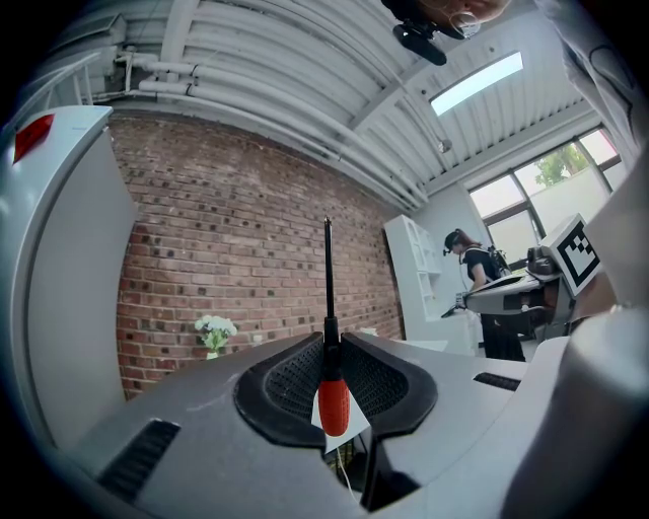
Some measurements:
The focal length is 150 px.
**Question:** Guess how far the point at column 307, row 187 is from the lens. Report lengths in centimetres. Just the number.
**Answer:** 126.1

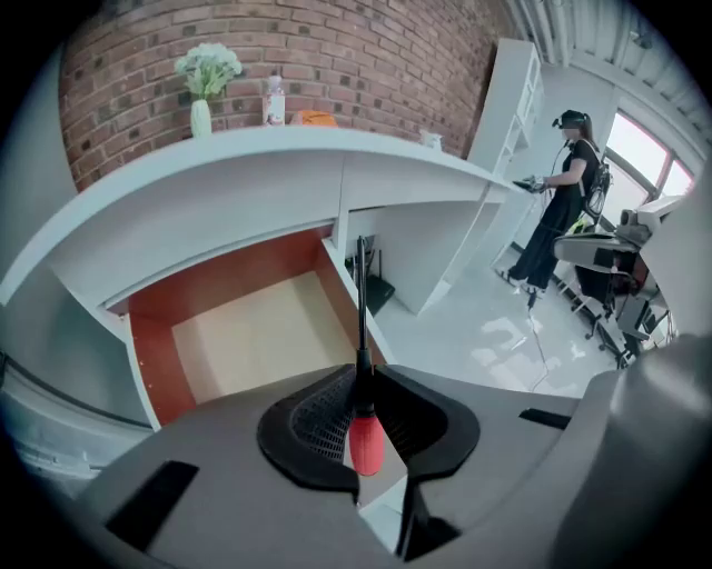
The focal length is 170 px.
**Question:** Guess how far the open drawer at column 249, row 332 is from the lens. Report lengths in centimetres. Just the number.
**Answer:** 21.8

